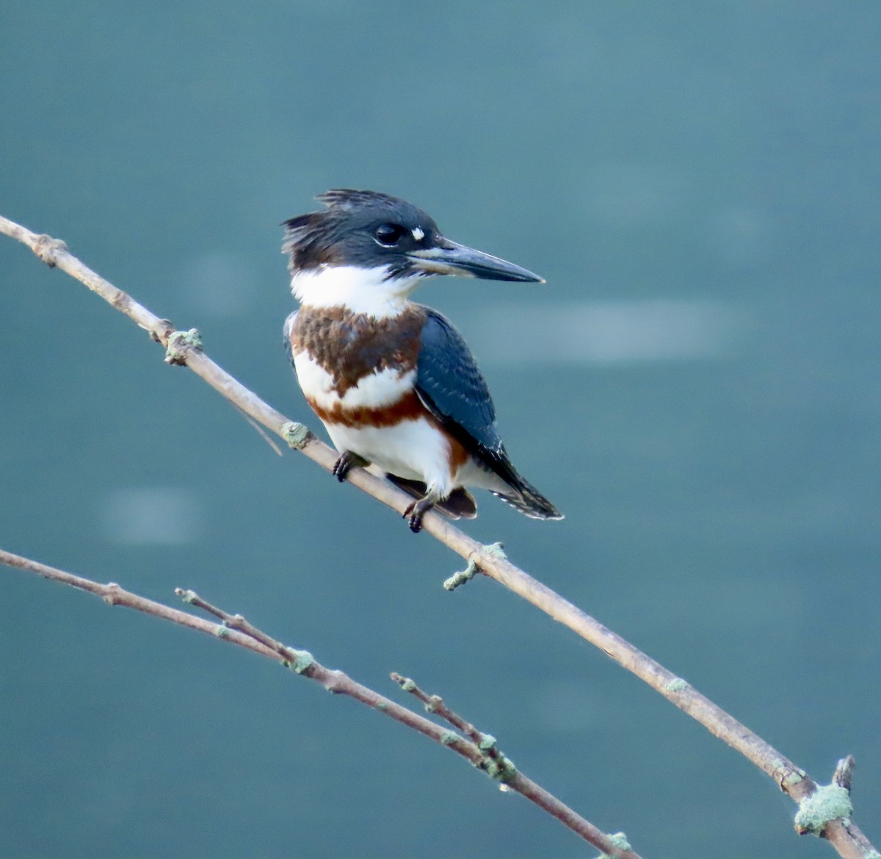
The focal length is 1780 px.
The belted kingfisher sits 1156 mm from the camera.
